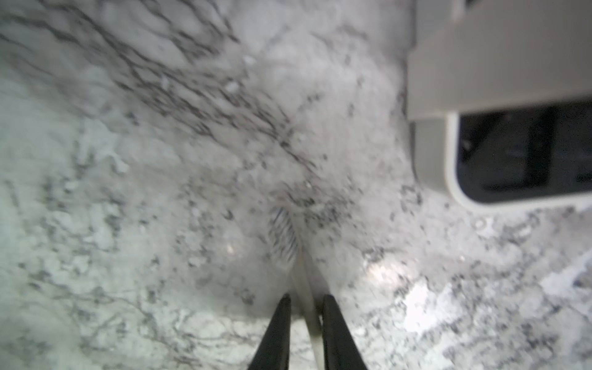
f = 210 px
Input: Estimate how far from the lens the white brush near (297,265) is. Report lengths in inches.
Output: 3 inches.
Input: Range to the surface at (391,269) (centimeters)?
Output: 8 centimeters.
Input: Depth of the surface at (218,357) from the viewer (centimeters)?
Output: 9 centimeters.
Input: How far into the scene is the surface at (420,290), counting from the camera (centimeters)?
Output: 8 centimeters.
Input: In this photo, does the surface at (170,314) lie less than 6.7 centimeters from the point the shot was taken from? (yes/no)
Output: No.
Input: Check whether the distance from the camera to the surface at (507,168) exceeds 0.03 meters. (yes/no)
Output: Yes.
